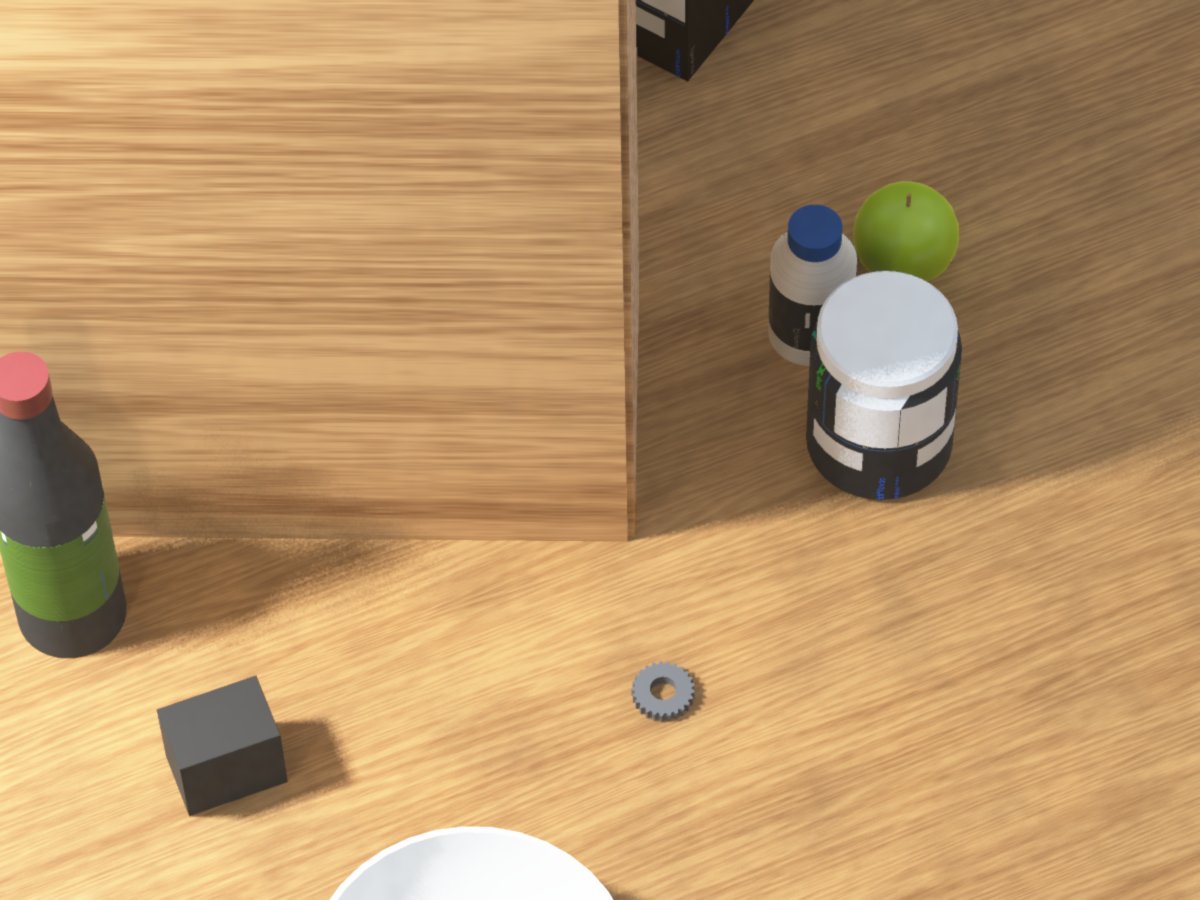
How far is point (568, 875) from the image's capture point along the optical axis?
88.28 inches

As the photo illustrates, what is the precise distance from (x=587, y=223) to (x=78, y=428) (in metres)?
0.33

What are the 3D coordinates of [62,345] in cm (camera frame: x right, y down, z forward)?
(-27.8, -5.4, 225.1)

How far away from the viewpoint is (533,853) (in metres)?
2.25

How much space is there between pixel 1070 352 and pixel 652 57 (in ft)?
1.03

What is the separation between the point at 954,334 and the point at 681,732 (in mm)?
259

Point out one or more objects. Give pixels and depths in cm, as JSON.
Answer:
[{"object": "jar", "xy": [883, 385], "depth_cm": 231.9}, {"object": "bottle", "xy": [806, 277], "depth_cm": 240.0}]

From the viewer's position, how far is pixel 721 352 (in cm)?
247.0

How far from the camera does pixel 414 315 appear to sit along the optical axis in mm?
2222

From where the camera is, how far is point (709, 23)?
8.394 feet

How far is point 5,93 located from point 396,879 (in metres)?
0.47

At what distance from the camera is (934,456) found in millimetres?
2391

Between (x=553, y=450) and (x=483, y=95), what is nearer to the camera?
(x=483, y=95)

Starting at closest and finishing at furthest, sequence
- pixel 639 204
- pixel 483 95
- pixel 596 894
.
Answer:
pixel 483 95 → pixel 596 894 → pixel 639 204

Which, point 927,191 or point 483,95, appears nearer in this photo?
point 483,95

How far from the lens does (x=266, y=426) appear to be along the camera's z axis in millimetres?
2312

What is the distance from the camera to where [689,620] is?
2.38m

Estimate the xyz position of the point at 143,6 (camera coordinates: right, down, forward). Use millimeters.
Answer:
(-211, -205, 2015)
